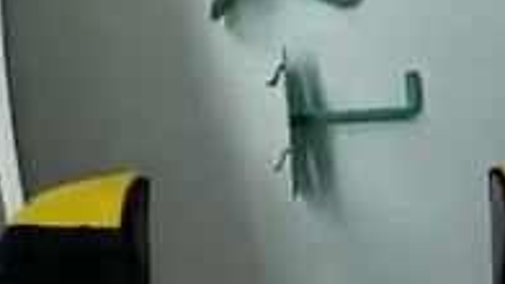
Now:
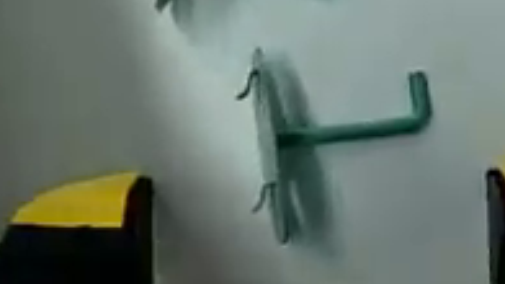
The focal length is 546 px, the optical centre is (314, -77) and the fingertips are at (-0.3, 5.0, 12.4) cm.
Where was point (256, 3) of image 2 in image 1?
[289, 16]
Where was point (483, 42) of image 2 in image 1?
[486, 48]
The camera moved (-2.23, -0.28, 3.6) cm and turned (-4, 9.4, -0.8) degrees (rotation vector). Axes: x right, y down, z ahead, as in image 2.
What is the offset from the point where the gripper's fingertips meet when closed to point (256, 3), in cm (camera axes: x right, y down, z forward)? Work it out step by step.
In image 1: (289, 16)
Lens distortion: small
With the camera's turn undone = (289, 16) rotated by (4, -9.4, 0.8) degrees = (197, -22)
Parallax in x = 197 - 256 = -59 px
Pixels from centre = 197 - 314 = -117 px
Depth = (focal length * move right - pixels from centre * move ahead) / parallax = (546 * (-2.23) - (-117) * 3.6) / (-59) = (-1217.58 - (-421.2)) / (-59) = -796.38 / (-59) = 13.5 cm
Right of the camera = (x - centre x) * depth / focal length = (256 - 314) * 13.5 / 546 = -1.4 cm
Down from the camera = (y - centre y) * depth / focal length = (3 - (-77)) * 13.5 / 546 = 2.0 cm
Offset = (right, down, depth) - fingertips = (-1.4, 2.0, 13.5) - (-0.3, 5.0, 12.4) = (-1.1, -3.0, 1.1) cm
Between the fingers? no
